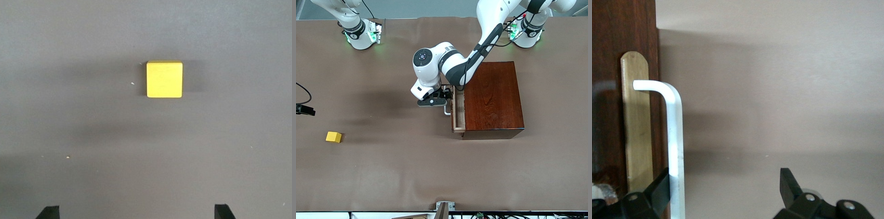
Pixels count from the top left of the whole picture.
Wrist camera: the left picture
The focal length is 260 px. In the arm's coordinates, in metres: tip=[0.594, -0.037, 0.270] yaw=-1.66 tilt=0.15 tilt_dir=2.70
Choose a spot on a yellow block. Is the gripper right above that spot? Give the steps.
Yellow block: pixel (164, 80)
Where the gripper would land: (154, 109)
Offset right in the picture ≈ 0.016 m
Offset up in the picture ≈ 0.052 m
Picture right, in the arm's axes = (cos(yaw), sin(yaw)) = (cos(-1.66), sin(-1.66)) = (-0.089, -0.996)
Picture up, in the arm's axes = (-sin(yaw), cos(yaw)) = (0.996, -0.089)
Move = offset right × picture right + offset up × picture up = 0.016 × (-0.089, -0.996) + 0.052 × (0.996, -0.089) = (0.050, -0.021) m
New position = tip + move = (0.594, -0.037) + (0.050, -0.021) = (0.644, -0.058) m
Distance to move = √(0.050² + (-0.021)²) = 0.054 m
Lined up (within 0.02 m)? 0.054 ≥ 0.02, so no
